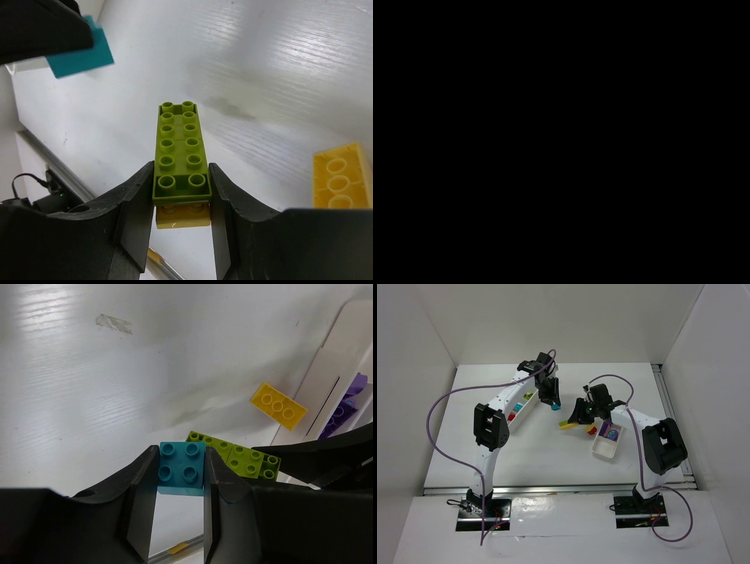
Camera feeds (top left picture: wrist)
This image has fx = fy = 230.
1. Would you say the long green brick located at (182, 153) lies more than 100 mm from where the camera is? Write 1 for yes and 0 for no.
1
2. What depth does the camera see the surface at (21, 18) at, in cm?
The camera sees the surface at (21, 18) at a depth of 9.5 cm.
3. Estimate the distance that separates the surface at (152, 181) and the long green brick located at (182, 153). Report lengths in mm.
As the crow flies, the surface at (152, 181) to the long green brick located at (182, 153) is 27 mm.
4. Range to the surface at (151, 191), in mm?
Looking through the camera, the surface at (151, 191) is about 120 mm away.
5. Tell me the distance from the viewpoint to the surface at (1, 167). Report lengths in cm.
Measured from the camera, the surface at (1, 167) is 66.4 cm away.
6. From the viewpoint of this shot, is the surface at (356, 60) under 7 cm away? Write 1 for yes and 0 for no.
0
